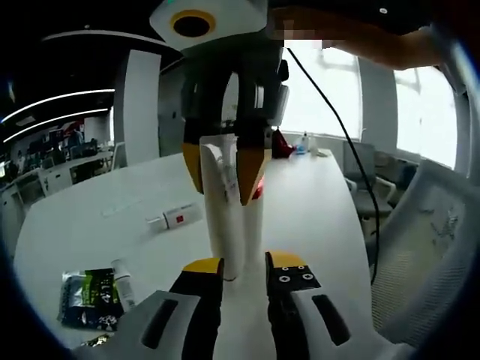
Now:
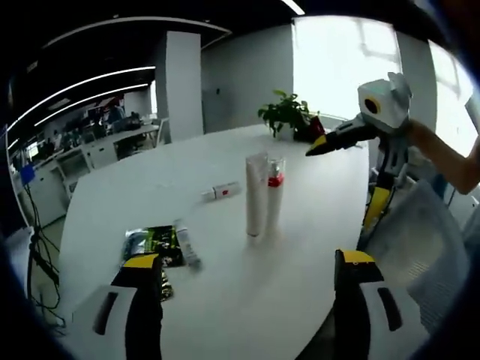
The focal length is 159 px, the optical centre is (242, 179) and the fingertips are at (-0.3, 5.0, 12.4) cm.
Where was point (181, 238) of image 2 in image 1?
[122, 288]
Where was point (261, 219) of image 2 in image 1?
[235, 255]
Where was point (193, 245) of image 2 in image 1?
[137, 298]
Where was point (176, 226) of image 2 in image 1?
[116, 270]
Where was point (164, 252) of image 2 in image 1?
[105, 308]
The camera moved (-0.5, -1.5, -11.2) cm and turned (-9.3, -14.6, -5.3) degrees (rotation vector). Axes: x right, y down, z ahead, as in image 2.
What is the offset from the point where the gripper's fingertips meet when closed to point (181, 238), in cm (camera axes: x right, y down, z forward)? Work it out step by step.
Match in image 1: (122, 288)
Lens distortion: too large to triangulate
Depth by eye ≈ 28.2 cm
Right of the camera ≈ -12.0 cm
Down from the camera ≈ 11.5 cm
From the fingertips = (right, down, depth) - fingertips = (-12.0, 11.5, 28.2) - (-0.3, 5.0, 12.4) = (-11.7, 6.5, 15.8) cm
Would closing now pinch that exact spot? no
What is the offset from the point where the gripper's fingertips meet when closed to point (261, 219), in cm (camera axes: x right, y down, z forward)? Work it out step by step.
Match in image 1: (235, 255)
Lens distortion: too large to triangulate
Depth by eye ≈ 27.5 cm
Right of the camera = (x - centre x) * depth / focal length = (261 - 242) * 27.5 / 159 = 3.3 cm
Down from the camera = (y - centre y) * depth / focal length = (219 - 179) * 27.5 / 159 = 6.9 cm
From the fingertips = (right, down, depth) - fingertips = (3.3, 6.9, 27.5) - (-0.3, 5.0, 12.4) = (3.6, 1.9, 15.1) cm
Would closing now pinch that exact spot? no
